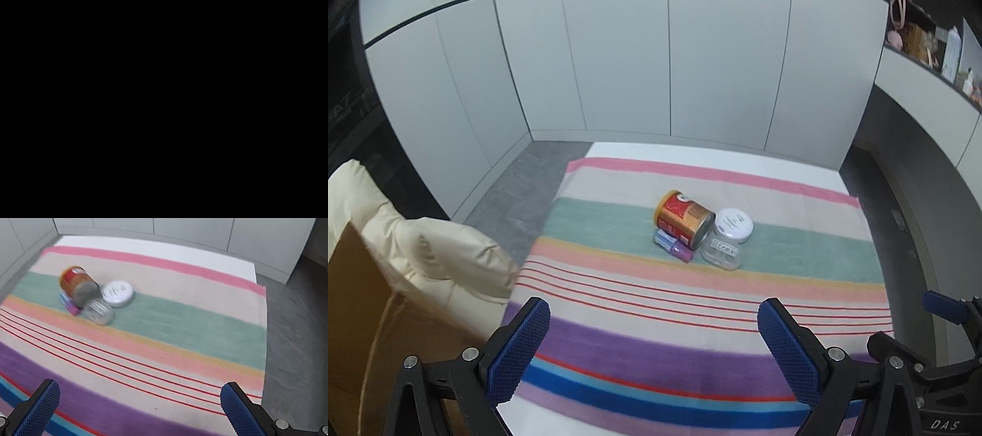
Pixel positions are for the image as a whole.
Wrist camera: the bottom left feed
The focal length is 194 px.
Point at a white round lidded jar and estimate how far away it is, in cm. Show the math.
Pixel: (118, 293)
Endpoints: (105, 301), (130, 284)
Apparent size = √((130 − 105)² + (301 − 284)²) = 30 px
Real size ≈ 5.6 cm
Distance = focal length × real size / apparent size = 194 × 5.6 / 30 = 36.2 cm
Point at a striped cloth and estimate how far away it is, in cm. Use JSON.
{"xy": [138, 379], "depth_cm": 26.6}
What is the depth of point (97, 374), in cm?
27.4
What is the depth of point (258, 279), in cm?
99.0
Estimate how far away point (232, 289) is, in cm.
34.8
